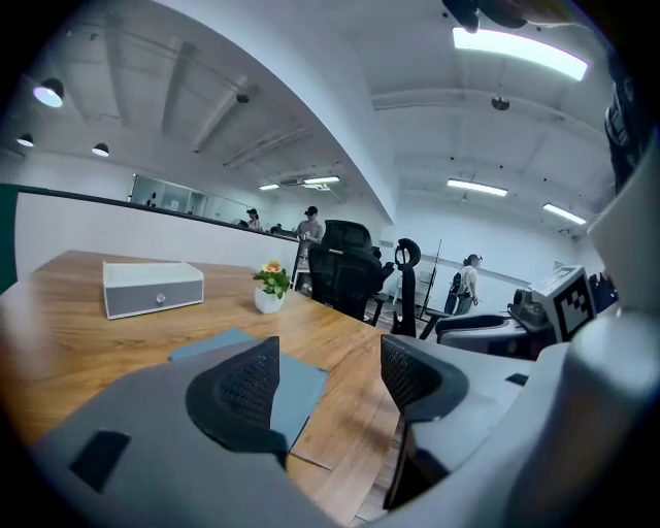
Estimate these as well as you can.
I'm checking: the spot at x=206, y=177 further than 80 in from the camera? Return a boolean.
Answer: True
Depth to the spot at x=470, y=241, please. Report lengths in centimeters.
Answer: 346.7 cm
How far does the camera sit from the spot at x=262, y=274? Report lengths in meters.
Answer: 0.429 m
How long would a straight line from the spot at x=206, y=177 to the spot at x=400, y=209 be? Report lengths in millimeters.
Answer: 6356 mm
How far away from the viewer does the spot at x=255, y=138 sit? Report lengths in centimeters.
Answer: 331.9 cm
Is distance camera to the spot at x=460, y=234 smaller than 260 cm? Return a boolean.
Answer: False
